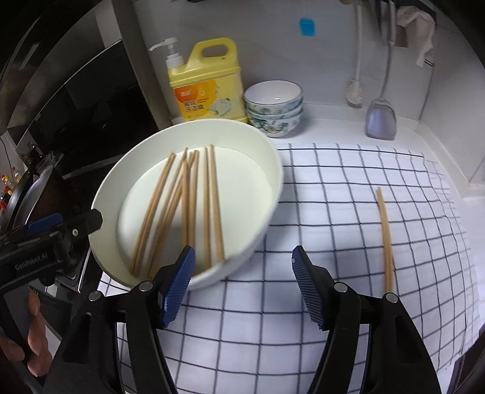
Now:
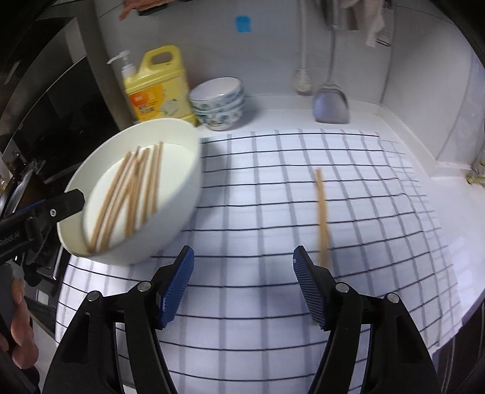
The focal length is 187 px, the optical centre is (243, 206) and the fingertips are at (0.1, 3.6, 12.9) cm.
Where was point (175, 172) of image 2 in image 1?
[237, 181]
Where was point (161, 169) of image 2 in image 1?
[217, 176]
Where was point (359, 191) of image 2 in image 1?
[413, 214]
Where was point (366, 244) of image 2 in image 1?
[417, 265]
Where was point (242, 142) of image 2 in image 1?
[304, 154]
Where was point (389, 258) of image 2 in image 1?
[434, 276]
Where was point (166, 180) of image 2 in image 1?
[226, 188]
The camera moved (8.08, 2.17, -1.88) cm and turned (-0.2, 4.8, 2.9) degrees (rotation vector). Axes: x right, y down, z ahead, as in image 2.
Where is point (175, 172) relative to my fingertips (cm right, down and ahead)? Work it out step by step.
In image 1: (237, 181)
Lens distortion: too large to triangulate
Depth by eye ≈ 29.6 cm
Right of the camera ≈ -11.3 cm
Down from the camera ≈ -5.8 cm
From the fingertips = (right, down, depth) − fingertips = (-11.3, -5.8, 29.6) − (0.1, 3.6, 12.9) = (-11.4, -9.4, 16.7) cm
If I closed now, would that point be between the fingertips? no
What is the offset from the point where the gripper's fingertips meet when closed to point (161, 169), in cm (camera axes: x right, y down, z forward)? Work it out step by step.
In image 1: (217, 176)
Lens distortion: too large to triangulate
Depth by eye ≈ 30.7 cm
Right of the camera ≈ -14.7 cm
Down from the camera ≈ -6.7 cm
From the fingertips = (right, down, depth) − fingertips = (-14.7, -6.7, 30.7) − (0.1, 3.6, 12.9) = (-14.8, -10.3, 17.8) cm
If I closed now, would that point be between the fingertips? no
